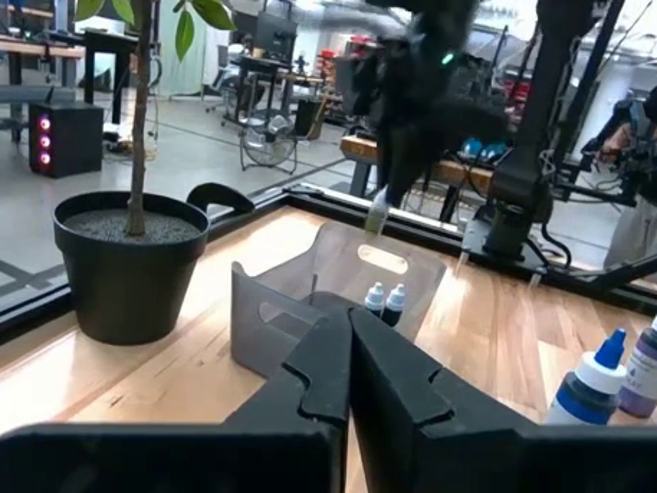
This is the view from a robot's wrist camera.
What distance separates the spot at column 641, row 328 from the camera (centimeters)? The z-distance from the camera to the spot at column 641, row 328 is 62 centimeters.
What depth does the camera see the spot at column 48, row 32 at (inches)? The camera sees the spot at column 48, row 32 at a depth of 111 inches.
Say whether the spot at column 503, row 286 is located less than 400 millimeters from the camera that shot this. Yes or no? no
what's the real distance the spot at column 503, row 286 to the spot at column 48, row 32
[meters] The straight-line distance between the spot at column 503, row 286 and the spot at column 48, row 32 is 3.25 meters.
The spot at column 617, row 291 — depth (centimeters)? The z-distance from the camera to the spot at column 617, row 291 is 67 centimeters.
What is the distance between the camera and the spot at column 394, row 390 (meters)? Relative to the camera, the spot at column 394, row 390 sits at a depth of 0.07 meters.
